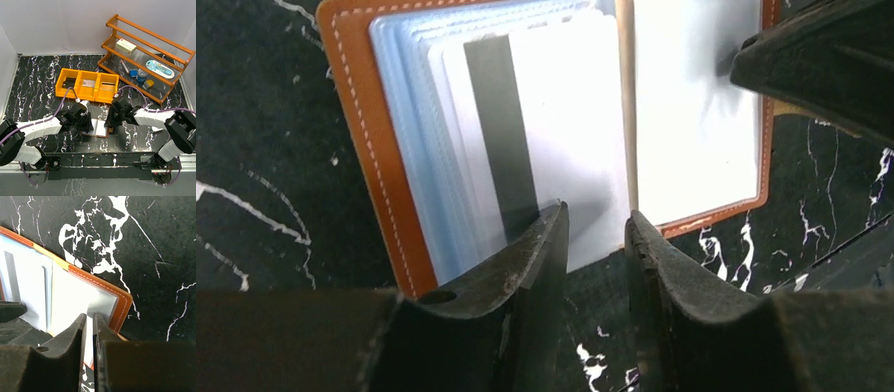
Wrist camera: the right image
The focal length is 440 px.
- Relative to where the hand is now, is the card holder seen at x=358, y=120 left or right?
- Left
